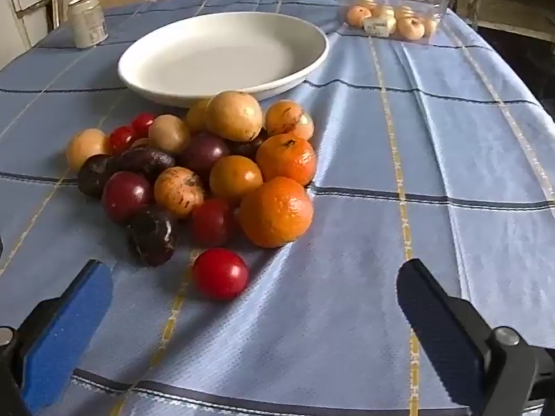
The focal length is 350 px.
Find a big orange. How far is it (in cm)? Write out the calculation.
Pixel: (276, 213)
Edge pixels: (244, 232), (307, 195)
Apparent span = sqrt((307 - 244)^2 + (232 - 195)^2) = 73 px
Actual span: about 4.8 cm
Depth = focal length * actual span / apparent span = 350 * 4.8 / 73 = 23.0 cm
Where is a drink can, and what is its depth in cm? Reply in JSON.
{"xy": [84, 12], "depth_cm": 51.7}
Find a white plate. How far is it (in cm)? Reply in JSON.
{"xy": [263, 55], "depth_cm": 43.7}
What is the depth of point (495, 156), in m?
0.27
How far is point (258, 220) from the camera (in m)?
0.22
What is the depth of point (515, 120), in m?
0.31
